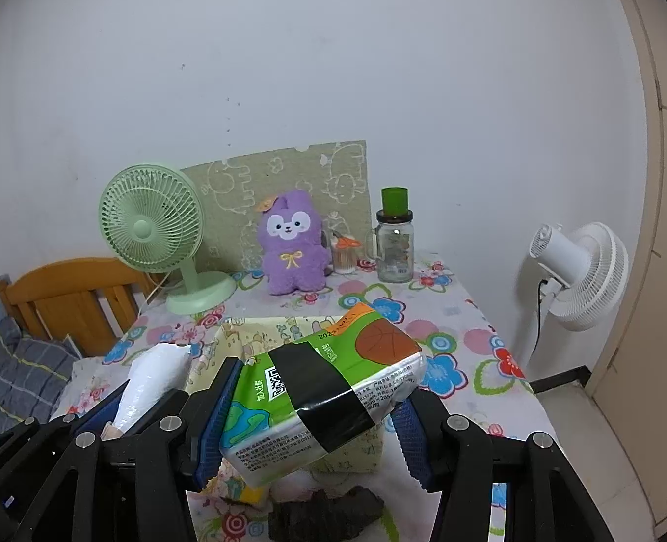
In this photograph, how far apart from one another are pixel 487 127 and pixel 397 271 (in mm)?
420

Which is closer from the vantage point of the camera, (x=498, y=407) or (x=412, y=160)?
(x=498, y=407)

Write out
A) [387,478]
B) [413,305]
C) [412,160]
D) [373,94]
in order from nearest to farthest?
[387,478], [413,305], [373,94], [412,160]

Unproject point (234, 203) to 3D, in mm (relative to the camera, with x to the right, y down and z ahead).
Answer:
(-226, -158, 662)

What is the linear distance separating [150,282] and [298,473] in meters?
0.642

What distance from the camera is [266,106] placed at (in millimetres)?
571

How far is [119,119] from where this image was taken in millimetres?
539

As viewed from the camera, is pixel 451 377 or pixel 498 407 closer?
pixel 498 407

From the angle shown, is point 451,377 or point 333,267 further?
point 333,267

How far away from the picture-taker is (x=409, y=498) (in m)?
0.220

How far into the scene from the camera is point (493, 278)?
0.763 m

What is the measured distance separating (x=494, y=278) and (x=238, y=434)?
841mm

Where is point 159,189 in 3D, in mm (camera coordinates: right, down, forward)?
(-285, -140, 429)

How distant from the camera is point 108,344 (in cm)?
79.0

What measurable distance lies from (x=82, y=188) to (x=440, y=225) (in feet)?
3.150

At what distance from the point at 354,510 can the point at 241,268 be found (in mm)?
627

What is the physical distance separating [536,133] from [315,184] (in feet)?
1.945

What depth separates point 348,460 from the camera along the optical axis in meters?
0.237

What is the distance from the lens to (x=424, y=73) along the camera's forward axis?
21.42 inches

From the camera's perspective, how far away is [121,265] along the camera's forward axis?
66.9 centimetres

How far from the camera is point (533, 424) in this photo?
26.2 centimetres

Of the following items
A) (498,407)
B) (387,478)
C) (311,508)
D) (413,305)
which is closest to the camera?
(311,508)

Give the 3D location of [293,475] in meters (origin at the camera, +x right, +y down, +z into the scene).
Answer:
(-0.038, 0.208, 0.255)
